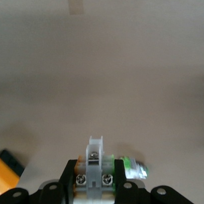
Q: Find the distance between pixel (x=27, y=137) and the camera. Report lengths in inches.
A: 16.9 in
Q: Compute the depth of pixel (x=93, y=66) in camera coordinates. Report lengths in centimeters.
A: 34.8 cm
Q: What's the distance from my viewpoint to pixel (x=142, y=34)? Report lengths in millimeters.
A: 318 mm
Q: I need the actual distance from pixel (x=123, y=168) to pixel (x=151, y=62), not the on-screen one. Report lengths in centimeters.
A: 23.8 cm
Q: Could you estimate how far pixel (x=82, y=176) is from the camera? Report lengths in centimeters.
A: 14.0 cm
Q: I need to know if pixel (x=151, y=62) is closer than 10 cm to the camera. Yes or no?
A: no
